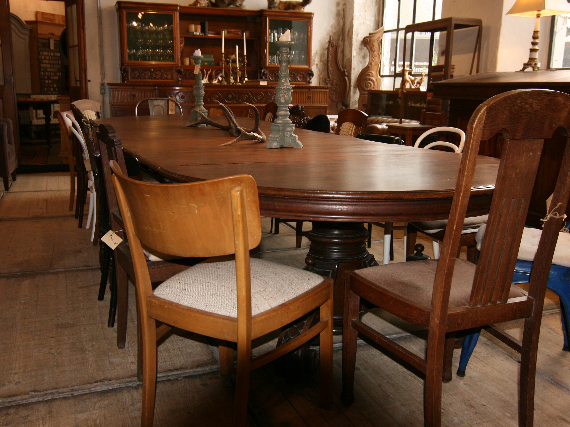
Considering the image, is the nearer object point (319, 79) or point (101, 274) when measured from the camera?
point (101, 274)

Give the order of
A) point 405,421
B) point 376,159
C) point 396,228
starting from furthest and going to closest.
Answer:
point 396,228, point 376,159, point 405,421

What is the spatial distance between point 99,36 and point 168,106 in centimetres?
197

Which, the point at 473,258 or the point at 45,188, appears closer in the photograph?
the point at 473,258

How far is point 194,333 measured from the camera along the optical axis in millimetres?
1785

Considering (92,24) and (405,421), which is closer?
(405,421)

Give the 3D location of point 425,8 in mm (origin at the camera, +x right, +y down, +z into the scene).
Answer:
(1951, -2855, 7179)

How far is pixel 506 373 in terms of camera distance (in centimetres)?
188

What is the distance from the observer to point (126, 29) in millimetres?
6673

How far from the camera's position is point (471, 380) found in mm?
1824

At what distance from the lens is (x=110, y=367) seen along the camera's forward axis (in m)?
1.87

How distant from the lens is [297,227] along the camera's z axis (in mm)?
3309

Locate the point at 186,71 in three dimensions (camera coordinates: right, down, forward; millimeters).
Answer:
(-1371, -1968, 7167)

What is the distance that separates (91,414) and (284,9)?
6813 mm

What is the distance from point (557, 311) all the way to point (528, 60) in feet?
9.06

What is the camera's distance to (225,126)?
3194 millimetres

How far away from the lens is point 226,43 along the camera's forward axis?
301 inches

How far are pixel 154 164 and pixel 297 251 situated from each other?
5.26ft

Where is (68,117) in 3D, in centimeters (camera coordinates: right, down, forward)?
(-145, -64, 347)

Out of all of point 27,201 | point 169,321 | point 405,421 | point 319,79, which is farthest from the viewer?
point 319,79

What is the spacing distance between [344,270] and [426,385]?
774 mm

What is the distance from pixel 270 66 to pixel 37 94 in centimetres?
501

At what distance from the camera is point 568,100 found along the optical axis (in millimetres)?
1205
